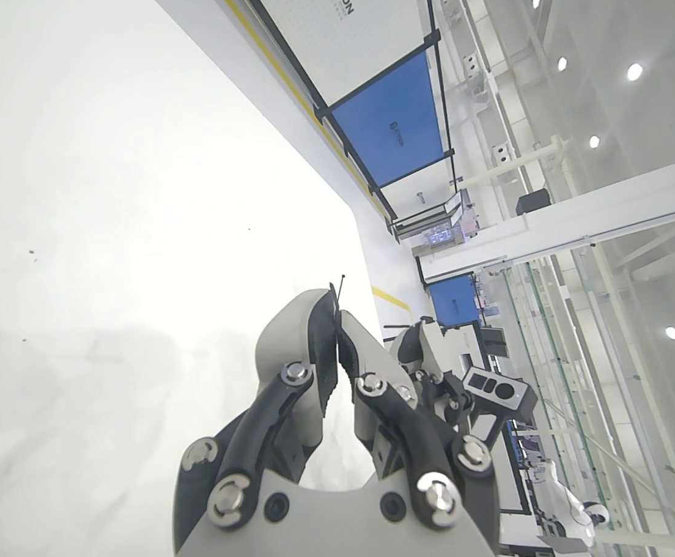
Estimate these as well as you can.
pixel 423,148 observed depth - 110.7in
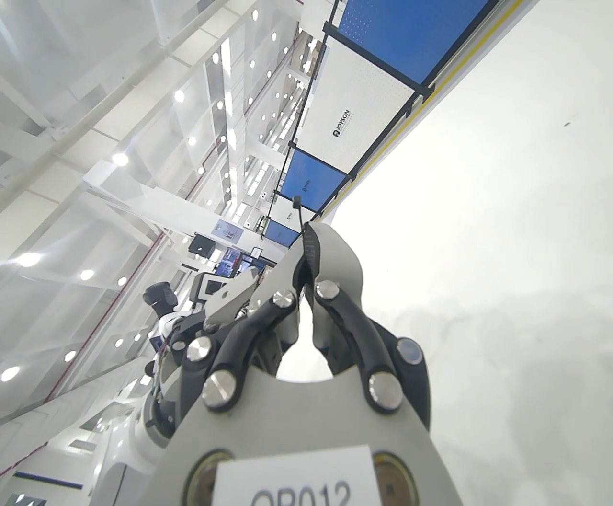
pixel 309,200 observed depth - 155.5in
